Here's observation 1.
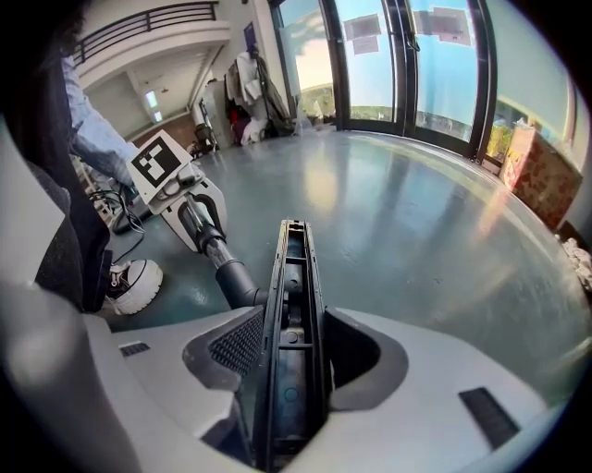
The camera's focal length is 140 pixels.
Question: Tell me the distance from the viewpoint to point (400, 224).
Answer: 23.4 cm

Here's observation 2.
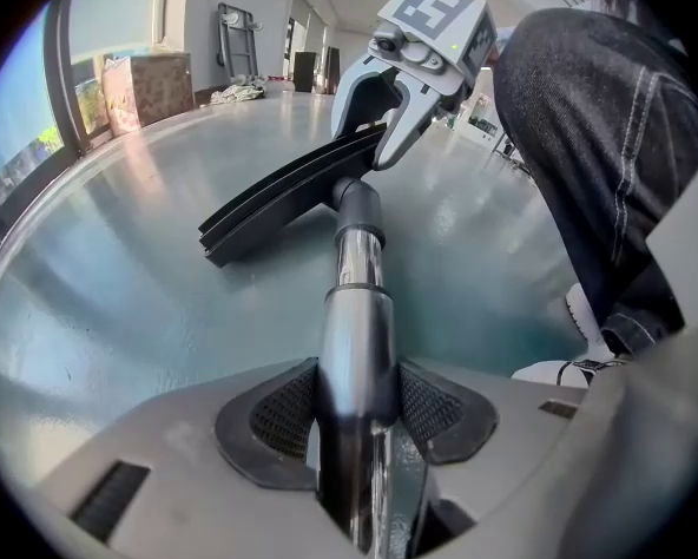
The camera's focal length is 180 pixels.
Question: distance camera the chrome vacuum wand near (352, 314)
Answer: 9.5 cm

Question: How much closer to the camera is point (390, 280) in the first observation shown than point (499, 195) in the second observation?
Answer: 20.7 cm

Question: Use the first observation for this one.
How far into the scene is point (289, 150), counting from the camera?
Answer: 84.0 cm

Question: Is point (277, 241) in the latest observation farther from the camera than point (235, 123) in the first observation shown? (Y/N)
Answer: N

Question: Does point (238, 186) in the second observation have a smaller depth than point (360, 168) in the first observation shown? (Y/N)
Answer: Y

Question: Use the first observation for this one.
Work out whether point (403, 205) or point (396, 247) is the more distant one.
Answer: point (403, 205)

